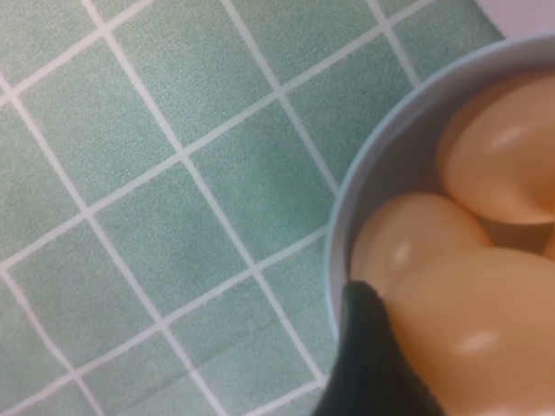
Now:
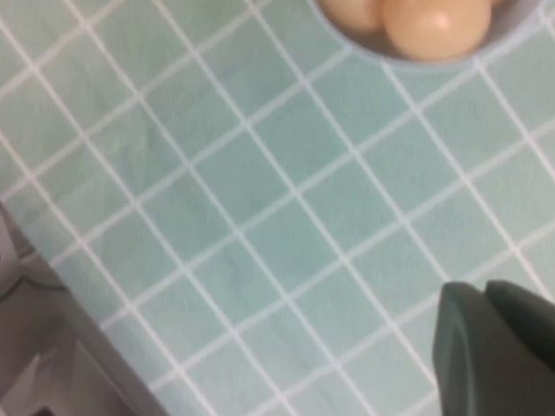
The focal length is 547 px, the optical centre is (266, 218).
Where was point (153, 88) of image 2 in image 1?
[96, 369]
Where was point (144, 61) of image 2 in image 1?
[86, 331]
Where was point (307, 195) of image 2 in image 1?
out of view
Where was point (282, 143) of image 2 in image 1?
out of view
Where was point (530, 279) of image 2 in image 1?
out of view
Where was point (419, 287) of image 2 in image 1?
out of view
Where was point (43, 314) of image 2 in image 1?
out of view
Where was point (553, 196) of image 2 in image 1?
out of view
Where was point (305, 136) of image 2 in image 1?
out of view
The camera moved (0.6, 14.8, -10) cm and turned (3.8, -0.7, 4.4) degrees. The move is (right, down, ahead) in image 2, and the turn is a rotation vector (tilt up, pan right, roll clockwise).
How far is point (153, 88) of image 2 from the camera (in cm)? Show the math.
Match in image 1: (96, 369)
Lens distortion: small
With the camera's turn undone = (96, 369) rotated by (-3.8, 0.7, -4.4) degrees = (113, 421)
Shift in y = 421 − 88 = 333 px
Pixels from centre = 421 − 218 = 203 px
Depth = (focal length × move down − pixels from centre × move ahead) / shift = (547 × 14.8 − 203 × (-10)) / 333 = (8095.6 − (-2030)) / 333 = 10125.6 / 333 = 30.4 cm
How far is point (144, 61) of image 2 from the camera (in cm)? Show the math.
Match in image 1: (86, 331)
Lens distortion: small
With the camera's turn undone = (86, 331) rotated by (-3.8, 0.7, -4.4) degrees = (101, 382)
Shift in y = 382 − 61 = 321 px
Pixels from centre = 382 − 218 = 164 px
Depth = (focal length × move down − pixels from centre × move ahead) / shift = (547 × 14.8 − 164 × (-10)) / 321 = (8095.6 − (-1640)) / 321 = 9735.6 / 321 = 30.3 cm
